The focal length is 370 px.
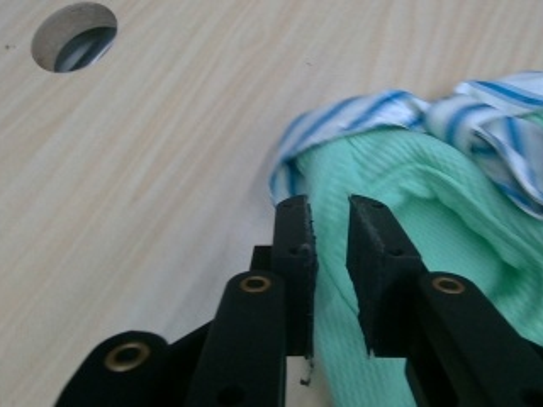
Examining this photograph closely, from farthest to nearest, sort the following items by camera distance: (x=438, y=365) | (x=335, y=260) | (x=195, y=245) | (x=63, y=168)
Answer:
(x=63, y=168), (x=195, y=245), (x=335, y=260), (x=438, y=365)

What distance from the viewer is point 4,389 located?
0.15 m

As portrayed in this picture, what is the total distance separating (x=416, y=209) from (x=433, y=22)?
107 millimetres

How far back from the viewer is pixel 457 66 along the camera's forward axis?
171 millimetres

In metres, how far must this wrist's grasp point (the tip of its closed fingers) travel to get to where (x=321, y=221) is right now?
0.01

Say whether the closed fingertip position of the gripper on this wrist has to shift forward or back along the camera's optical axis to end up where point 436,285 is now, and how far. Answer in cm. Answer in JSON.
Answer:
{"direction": "back", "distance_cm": 4.4}

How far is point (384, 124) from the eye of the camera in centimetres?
14.5

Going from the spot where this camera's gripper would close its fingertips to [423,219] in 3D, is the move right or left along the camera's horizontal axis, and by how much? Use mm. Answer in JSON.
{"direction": "right", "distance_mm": 41}

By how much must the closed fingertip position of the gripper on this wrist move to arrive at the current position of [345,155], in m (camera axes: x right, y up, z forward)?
(0.010, 0.026, 0.026)

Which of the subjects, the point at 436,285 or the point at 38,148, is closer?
the point at 436,285

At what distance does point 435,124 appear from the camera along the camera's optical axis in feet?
0.46

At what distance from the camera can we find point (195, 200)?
16.7 cm

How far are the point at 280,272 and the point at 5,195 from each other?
167mm

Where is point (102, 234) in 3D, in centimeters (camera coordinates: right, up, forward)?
(-7.4, -1.4, 16.8)

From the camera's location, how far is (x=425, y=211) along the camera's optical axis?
139 millimetres

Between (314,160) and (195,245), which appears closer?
(314,160)

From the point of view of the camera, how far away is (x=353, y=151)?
0.460 ft

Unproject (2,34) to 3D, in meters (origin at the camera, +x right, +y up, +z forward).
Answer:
(-0.154, 0.097, 0.221)

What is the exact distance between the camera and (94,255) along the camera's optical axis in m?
0.17

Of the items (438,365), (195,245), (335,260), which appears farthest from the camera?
(195,245)

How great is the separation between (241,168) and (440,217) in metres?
0.09

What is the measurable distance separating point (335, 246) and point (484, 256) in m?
0.06

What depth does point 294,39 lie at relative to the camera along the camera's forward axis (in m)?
0.19

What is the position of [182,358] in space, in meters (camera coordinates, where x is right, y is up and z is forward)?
(-0.015, -0.026, 0.062)

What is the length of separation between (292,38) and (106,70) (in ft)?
0.33

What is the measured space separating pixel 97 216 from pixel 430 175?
0.469 ft

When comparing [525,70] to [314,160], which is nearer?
[314,160]
